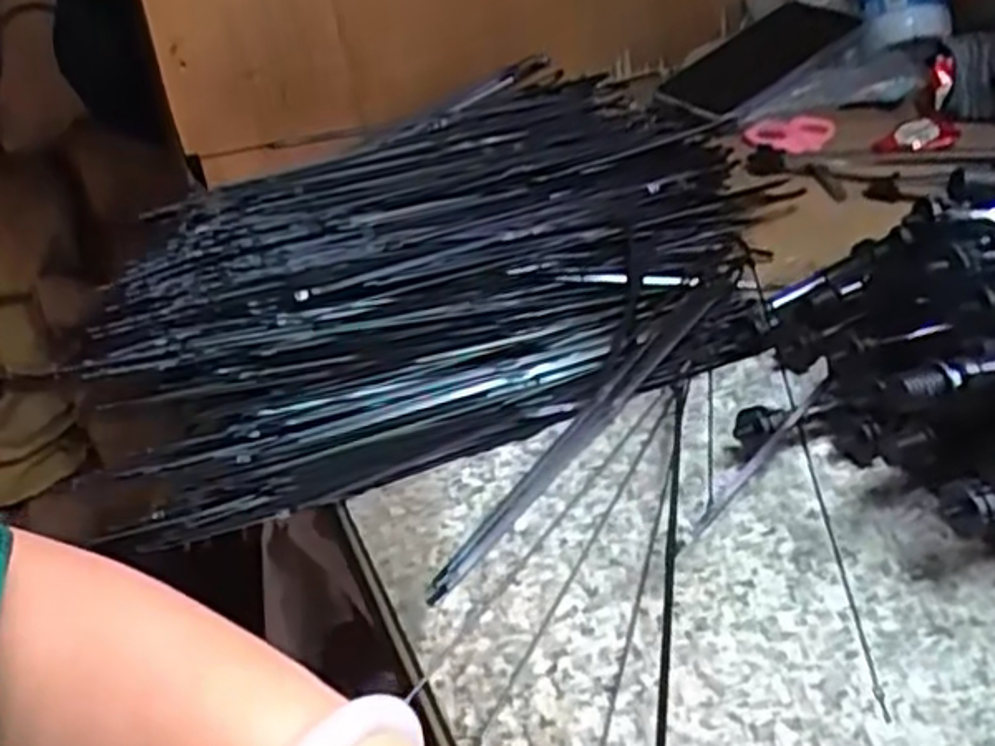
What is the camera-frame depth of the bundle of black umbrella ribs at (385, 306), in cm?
53.4
